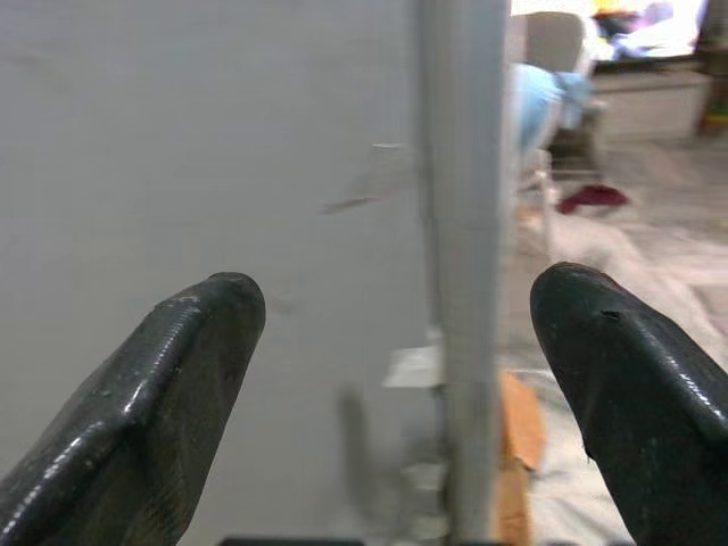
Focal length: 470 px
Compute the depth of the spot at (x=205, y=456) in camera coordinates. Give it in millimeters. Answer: about 76 mm
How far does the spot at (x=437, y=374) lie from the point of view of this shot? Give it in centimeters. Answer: about 28.9 cm
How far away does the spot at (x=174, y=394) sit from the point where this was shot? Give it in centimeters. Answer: about 6.4 cm
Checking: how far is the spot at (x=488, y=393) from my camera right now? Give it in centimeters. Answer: about 30.0 cm
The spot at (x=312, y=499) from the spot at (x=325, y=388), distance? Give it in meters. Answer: about 0.141 m
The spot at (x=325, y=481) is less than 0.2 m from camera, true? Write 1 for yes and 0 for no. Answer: 0
